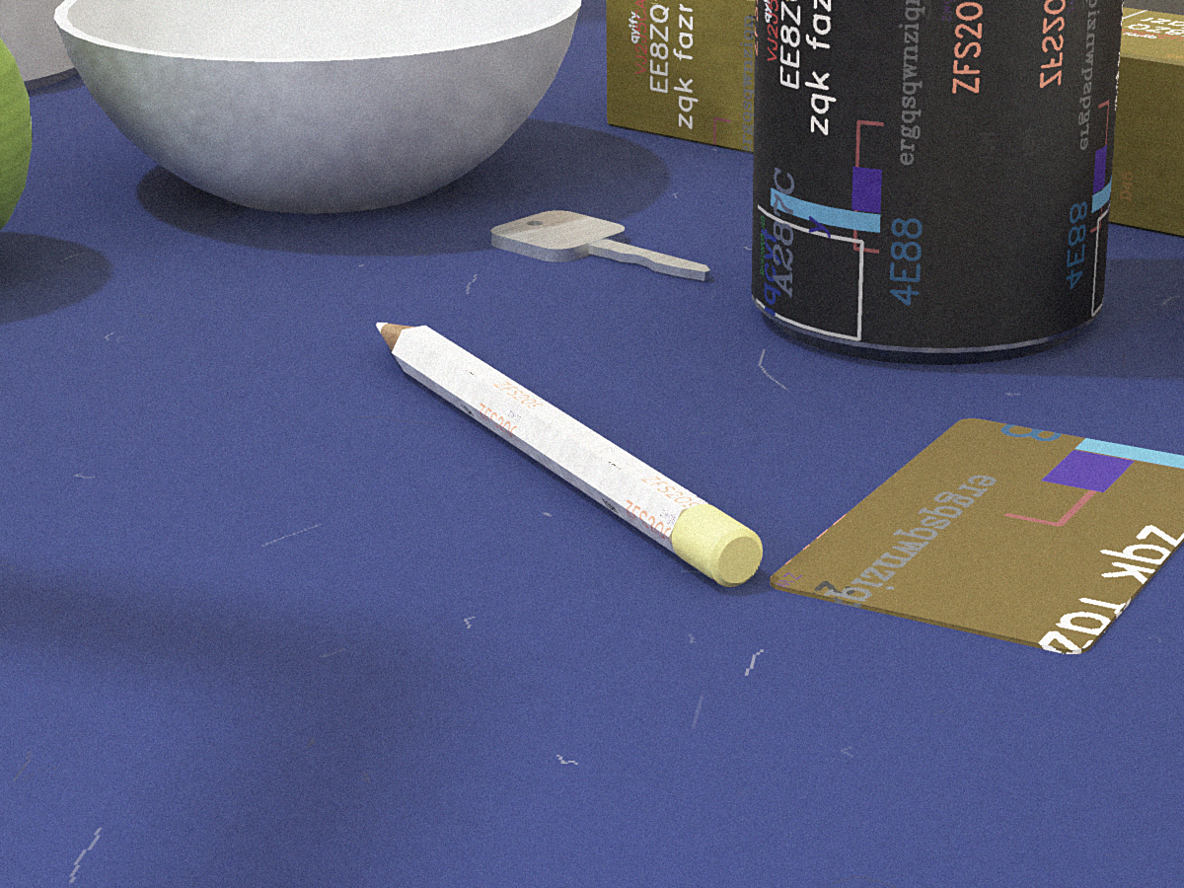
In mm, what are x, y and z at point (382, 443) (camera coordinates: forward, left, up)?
(471, 39, 0)

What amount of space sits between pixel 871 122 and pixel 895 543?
0.103 metres

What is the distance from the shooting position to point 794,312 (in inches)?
20.30

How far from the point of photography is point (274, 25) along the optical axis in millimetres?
679

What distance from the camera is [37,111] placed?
714 mm

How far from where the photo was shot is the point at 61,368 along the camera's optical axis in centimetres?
51.2

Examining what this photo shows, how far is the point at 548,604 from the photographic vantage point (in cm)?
40.5

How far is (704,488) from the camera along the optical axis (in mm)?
449

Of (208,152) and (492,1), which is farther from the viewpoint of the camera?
(492,1)

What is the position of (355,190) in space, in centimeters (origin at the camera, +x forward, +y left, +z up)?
(59.9, 5.6, 6.0)

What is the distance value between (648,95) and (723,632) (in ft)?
1.014

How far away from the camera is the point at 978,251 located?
496 millimetres

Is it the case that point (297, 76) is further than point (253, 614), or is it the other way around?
point (297, 76)

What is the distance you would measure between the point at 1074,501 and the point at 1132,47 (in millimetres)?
185

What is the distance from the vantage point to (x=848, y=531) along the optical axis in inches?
16.88

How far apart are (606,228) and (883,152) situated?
112 mm
